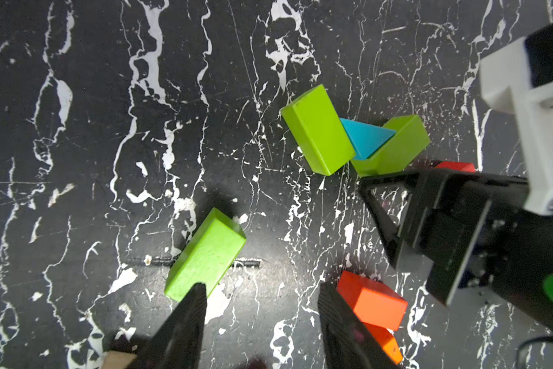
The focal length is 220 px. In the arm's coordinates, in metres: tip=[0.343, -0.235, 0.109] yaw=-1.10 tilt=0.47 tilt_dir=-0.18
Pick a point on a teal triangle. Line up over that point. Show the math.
Teal triangle: at (365, 138)
Going straight down, the gripper lands at: (238, 239)
Error right in the picture: about 0.104 m
Error up in the picture: about 0.068 m
Picture right, in the arm's axes = (cos(yaw), sin(yaw)) = (cos(-1.10), sin(-1.10)) = (0.454, -0.891)
Picture up, in the arm's axes = (-sin(yaw), cos(yaw)) = (0.891, 0.454)
Move = error right * picture right + error up * picture up = 0.104 * (0.454, -0.891) + 0.068 * (0.891, 0.454) = (0.108, -0.062) m
Target = tip + move = (0.343, -0.235) + (0.108, -0.062) = (0.451, -0.297) m
Length of the move = sqrt(0.108^2 + (-0.062)^2) = 0.125 m
Lined up to begin with (within 0.02 m)? 0.125 >= 0.02, so no
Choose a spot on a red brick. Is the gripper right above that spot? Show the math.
Red brick: at (371, 300)
Going straight down, the gripper lands at: (238, 239)
Error right in the picture: about 0.119 m
Error up in the picture: about -0.065 m
Picture right, in the arm's axes = (cos(yaw), sin(yaw)) = (cos(-1.10), sin(-1.10)) = (0.454, -0.891)
Picture up, in the arm's axes = (-sin(yaw), cos(yaw)) = (0.891, 0.454)
Move = error right * picture right + error up * picture up = 0.119 * (0.454, -0.891) + (-0.065) * (0.891, 0.454) = (-0.004, -0.136) m
Target = tip + move = (0.343, -0.235) + (-0.004, -0.136) = (0.339, -0.371) m
Length of the move = sqrt((-0.004)^2 + (-0.136)^2) = 0.136 m
Lined up (within 0.02 m)? 0.136 >= 0.02, so no
